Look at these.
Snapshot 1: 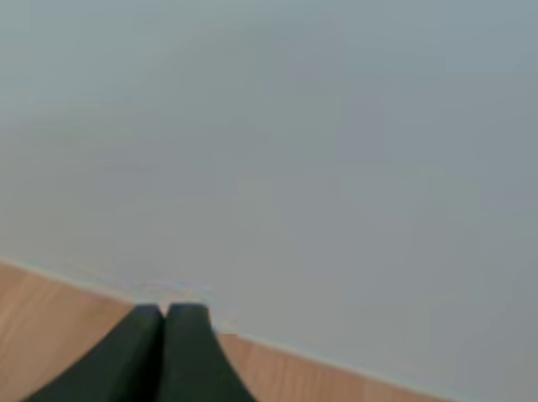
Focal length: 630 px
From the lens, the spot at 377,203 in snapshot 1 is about 0.394 metres away.
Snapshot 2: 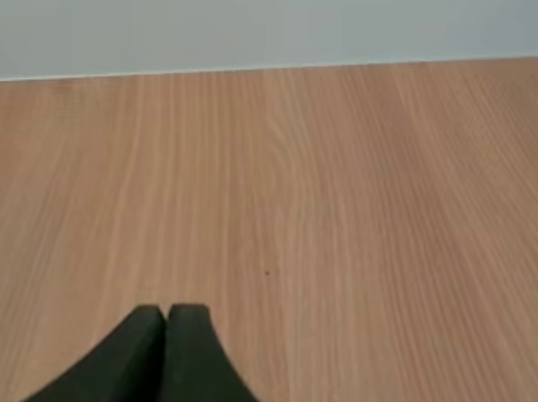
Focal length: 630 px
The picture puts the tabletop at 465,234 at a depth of 0.301 metres.
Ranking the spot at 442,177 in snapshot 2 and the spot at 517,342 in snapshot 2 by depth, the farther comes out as the spot at 442,177 in snapshot 2.
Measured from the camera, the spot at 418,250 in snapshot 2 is 0.294 metres away.
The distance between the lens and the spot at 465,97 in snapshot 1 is 0.352 metres.
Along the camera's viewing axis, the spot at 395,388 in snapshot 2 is 0.242 metres out.
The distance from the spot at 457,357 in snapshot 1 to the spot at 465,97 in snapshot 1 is 0.184 metres.
